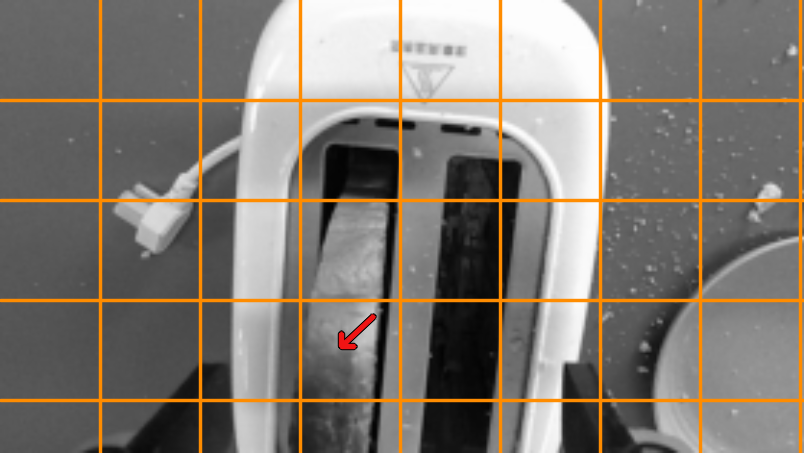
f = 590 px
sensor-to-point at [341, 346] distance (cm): 13.9
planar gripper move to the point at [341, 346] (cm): left by 1.1 / up by 1.9
